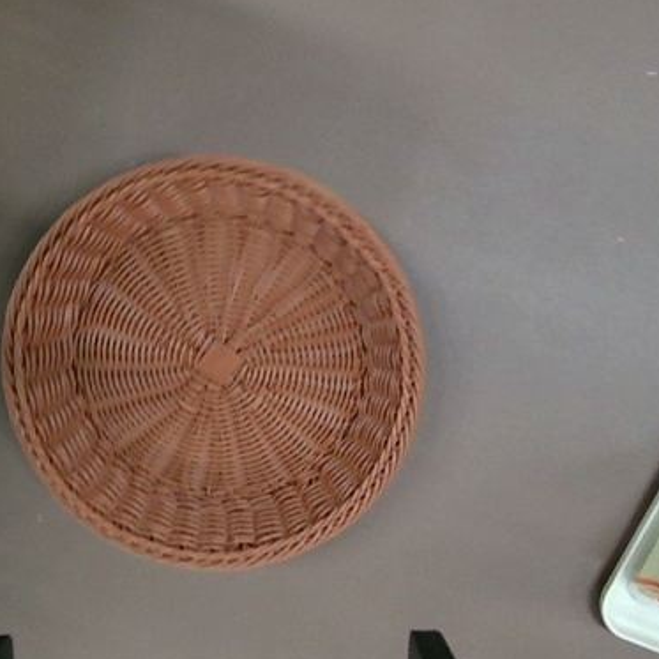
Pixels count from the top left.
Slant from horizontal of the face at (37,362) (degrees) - 60 degrees
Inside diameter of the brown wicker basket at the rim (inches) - 10.8 inches
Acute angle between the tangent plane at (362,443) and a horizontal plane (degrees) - 59 degrees
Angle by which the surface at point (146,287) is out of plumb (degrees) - 89 degrees
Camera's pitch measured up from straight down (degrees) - 9 degrees
